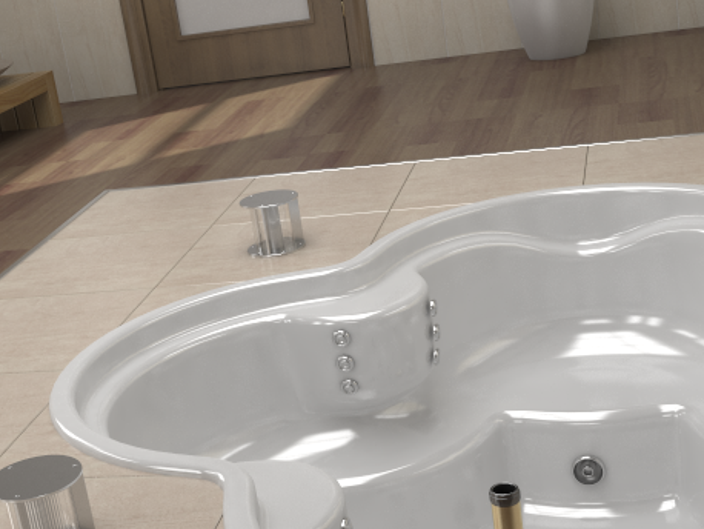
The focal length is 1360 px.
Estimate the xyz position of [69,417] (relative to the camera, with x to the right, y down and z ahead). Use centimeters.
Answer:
(-53, 29, 253)

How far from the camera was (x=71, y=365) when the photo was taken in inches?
110

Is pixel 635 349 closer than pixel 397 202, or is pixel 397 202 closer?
pixel 635 349

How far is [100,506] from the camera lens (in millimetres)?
2207

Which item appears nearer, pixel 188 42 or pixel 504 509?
pixel 504 509

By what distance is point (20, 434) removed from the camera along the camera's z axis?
2.55m

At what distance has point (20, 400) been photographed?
271 cm

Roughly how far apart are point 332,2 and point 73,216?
2.05 m

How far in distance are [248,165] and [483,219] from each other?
1.12 meters

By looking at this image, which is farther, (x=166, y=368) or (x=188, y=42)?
(x=188, y=42)

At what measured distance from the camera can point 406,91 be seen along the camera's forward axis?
5.16 m

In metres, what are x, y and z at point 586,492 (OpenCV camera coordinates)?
(0.55, 0.54, 3.26)

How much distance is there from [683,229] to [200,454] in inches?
50.5

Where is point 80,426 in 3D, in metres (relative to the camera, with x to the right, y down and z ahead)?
(-0.50, 0.30, 2.49)

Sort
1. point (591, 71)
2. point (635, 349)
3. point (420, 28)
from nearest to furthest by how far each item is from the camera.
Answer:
point (635, 349), point (591, 71), point (420, 28)

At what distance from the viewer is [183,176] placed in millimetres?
4379

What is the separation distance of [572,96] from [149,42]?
2.10 m

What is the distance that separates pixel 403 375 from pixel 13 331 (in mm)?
912

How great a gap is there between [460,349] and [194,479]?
134 centimetres

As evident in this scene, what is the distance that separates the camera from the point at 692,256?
337 cm

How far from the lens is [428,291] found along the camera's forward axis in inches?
126

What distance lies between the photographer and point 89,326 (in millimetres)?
3084

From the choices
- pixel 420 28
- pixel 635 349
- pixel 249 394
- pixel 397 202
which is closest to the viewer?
pixel 249 394
